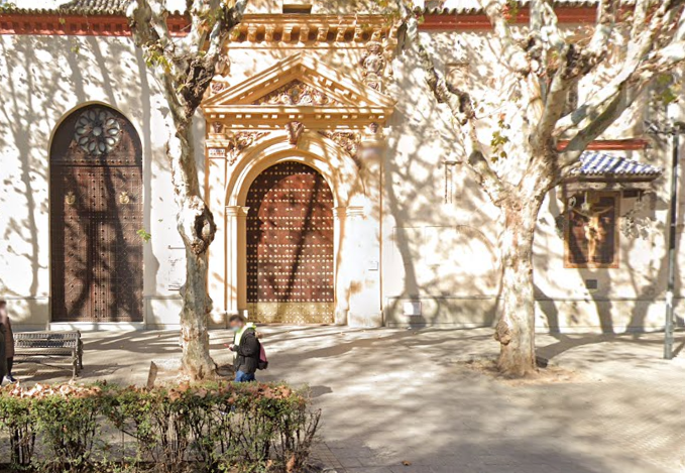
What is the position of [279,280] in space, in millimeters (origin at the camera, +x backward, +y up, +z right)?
(-13381, -1127, -1606)

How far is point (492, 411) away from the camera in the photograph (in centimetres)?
719

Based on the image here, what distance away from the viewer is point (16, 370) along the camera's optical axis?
8709 millimetres

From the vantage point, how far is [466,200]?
1335 cm

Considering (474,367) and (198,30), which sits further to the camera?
(474,367)

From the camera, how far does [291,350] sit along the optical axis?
10.6m

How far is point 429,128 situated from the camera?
1332cm

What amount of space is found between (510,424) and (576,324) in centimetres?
772

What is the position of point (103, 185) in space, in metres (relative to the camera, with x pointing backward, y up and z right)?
(-12.75, 1.28, -5.94)

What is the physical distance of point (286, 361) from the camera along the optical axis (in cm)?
961

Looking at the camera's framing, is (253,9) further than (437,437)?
Yes

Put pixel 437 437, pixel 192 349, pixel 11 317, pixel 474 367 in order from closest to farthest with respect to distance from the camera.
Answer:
pixel 437 437 → pixel 192 349 → pixel 474 367 → pixel 11 317

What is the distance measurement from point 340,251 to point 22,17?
369 inches

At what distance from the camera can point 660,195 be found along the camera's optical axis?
13.6 m

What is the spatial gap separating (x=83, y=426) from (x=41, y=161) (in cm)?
999

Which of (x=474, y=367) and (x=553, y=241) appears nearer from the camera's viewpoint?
(x=474, y=367)

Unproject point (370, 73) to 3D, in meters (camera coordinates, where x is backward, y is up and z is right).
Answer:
(-13.08, 3.99, 0.66)

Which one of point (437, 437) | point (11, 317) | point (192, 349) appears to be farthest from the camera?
point (11, 317)

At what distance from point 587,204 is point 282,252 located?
7.42 metres

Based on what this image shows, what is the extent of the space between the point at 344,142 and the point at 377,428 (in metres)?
7.98

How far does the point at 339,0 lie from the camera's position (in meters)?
12.7

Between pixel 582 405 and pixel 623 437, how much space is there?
1.11 meters

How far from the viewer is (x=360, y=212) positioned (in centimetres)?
1297
